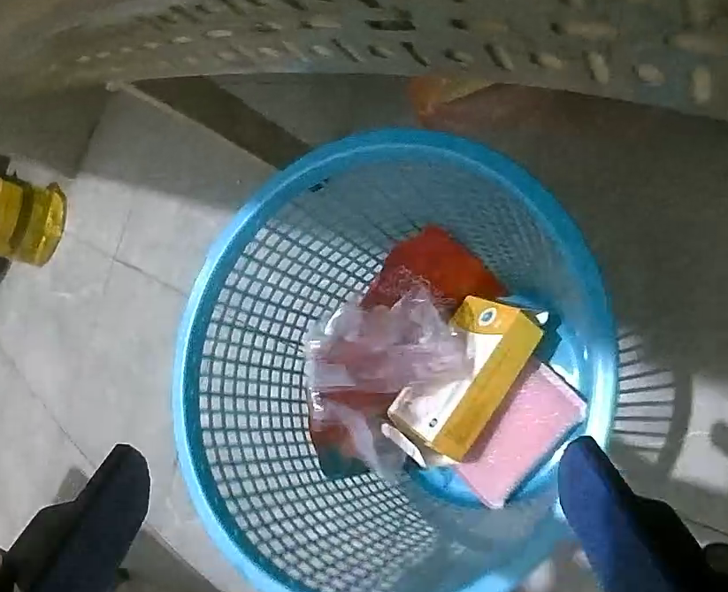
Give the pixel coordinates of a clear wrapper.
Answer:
(373, 360)

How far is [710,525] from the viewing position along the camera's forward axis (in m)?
0.297

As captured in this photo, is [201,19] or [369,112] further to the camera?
[369,112]

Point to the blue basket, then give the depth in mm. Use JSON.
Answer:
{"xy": [232, 426], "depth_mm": 328}

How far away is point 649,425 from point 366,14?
1.116 ft

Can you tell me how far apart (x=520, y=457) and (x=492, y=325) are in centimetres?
9.5

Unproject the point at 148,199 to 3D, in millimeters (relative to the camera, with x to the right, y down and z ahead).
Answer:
(-315, -142, 745)

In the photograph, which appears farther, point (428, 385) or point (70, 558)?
point (428, 385)

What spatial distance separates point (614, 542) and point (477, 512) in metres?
0.299

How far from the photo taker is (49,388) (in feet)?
2.659

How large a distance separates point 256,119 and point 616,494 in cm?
44.1

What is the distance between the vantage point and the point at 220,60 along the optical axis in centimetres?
17.3

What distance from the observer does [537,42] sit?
3.93 inches

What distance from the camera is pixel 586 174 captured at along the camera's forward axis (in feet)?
1.319

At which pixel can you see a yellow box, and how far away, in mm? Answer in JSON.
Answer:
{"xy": [475, 387], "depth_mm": 346}

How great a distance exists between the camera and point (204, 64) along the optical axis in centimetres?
18.4

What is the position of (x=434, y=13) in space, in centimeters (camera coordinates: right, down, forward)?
(1.5, -6.0, 10.4)

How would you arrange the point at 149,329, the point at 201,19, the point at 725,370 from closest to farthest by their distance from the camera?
the point at 201,19, the point at 725,370, the point at 149,329

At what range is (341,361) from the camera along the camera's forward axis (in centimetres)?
34.3

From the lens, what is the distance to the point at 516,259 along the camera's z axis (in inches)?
12.19
